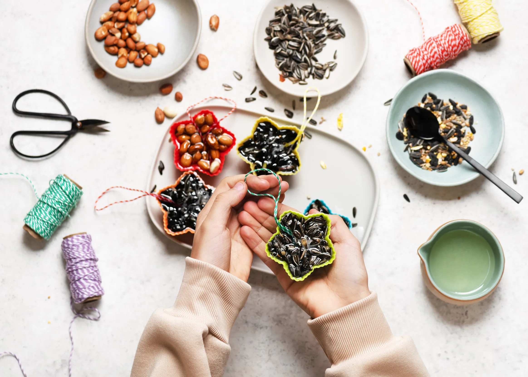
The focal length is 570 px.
Physically, out of the black spoon and the black scissors, the larger is the black spoon.
The longest visible dimension of the white plate with sunflower seeds @ (x=301, y=183) is 0.276m.
Between the light blue ceramic bowl and the ribbed sleeve cuff @ (x=352, y=329), the nearer to the camera turns out to be the ribbed sleeve cuff.
